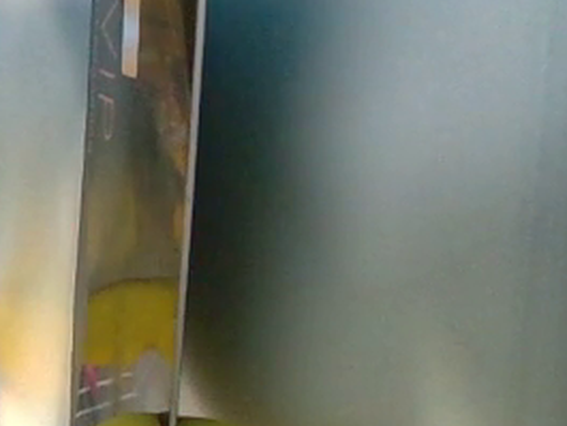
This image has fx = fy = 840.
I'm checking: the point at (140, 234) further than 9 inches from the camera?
No

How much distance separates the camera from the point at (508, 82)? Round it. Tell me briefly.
Depth: 3 inches.

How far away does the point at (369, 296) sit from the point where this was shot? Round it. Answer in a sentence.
It's about 4 inches away.

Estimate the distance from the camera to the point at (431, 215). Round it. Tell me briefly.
Depth: 4 inches.

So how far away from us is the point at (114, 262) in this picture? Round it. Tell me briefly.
Estimated at 4 inches.

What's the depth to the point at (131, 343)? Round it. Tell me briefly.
4 inches.

